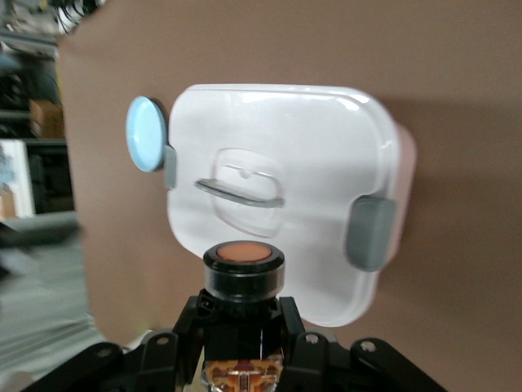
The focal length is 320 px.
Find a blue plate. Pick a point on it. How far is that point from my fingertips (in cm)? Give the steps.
Where the fingertips would meet: pixel (242, 312), depth ~ 16.4 cm
Blue plate: pixel (145, 122), depth ~ 79.3 cm
Forward = object depth - fingertip depth = 79.3 - 16.4 = 62.9 cm
Right of the fingertips ~ -28.5 cm
Down from the fingertips ~ -24.9 cm
Distance = sqrt(forward**2 + right**2 + down**2) = sqrt(62.9**2 + (-28.5)**2 + (-24.9)**2) = 73.4 cm
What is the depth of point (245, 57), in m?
0.544
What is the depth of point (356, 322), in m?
0.464
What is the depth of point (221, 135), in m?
0.379
